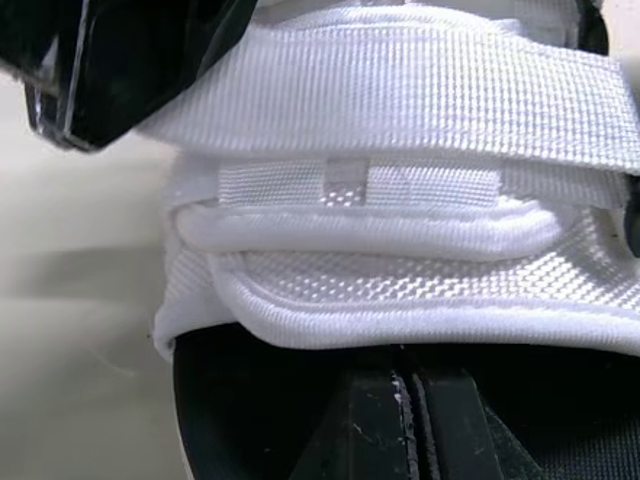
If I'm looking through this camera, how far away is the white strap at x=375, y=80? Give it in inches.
3.6 in.

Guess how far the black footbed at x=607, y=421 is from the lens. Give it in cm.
10.2 cm.

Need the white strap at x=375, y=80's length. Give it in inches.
2.8 in.

